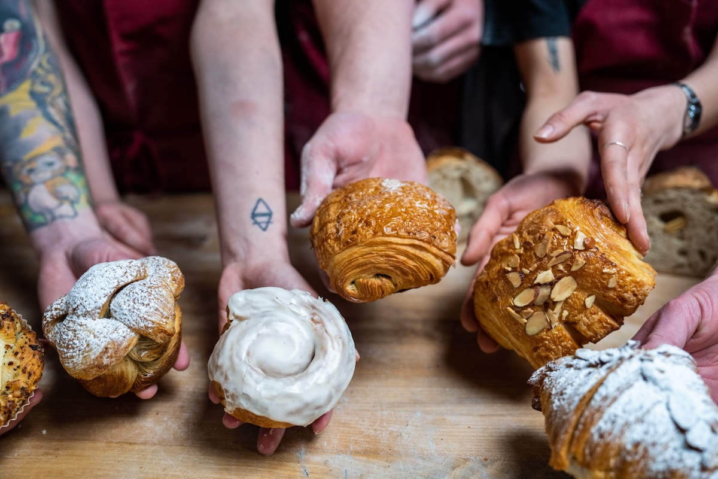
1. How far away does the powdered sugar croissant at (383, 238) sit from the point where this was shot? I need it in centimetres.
53.0 cm.
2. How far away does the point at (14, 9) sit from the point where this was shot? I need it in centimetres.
70.6 cm.
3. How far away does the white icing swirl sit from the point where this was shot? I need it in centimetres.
48.4 cm.
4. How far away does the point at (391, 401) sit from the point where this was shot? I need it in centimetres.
58.1 cm.
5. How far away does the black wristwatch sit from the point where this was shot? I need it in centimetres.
67.6 cm.
